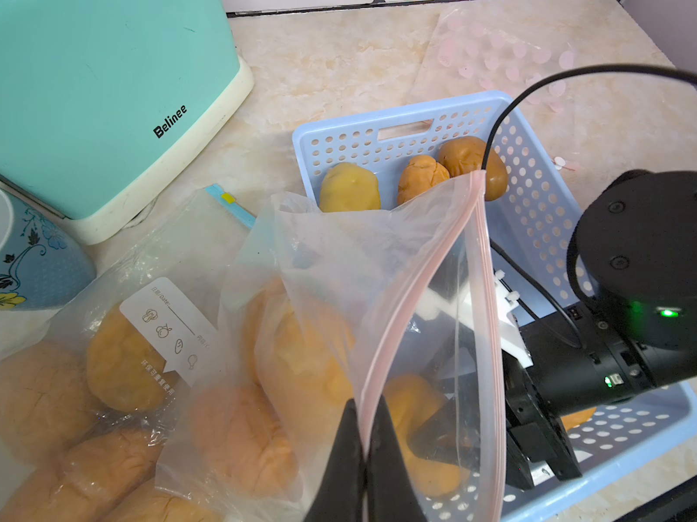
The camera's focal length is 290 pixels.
1. Is the spot at pixel [614, 59] located more distant from the camera compared to the spot at pixel [655, 205]?
a: No
b: Yes
b: Yes
2. Measure the spot at pixel [655, 205] to the spot at pixel [82, 453], straight line.
a: 356 millimeters
b: 177 millimeters
a: 356 millimeters
3. Give the depth of the spot at pixel [646, 297] relative to the camera.
a: 111 millimeters
b: 197 millimeters
a: 111 millimeters
4. I want to know how far the spot at pixel [640, 184] is from the camera.
a: 127 millimeters
b: 409 millimeters
c: 228 millimeters
a: 127 millimeters
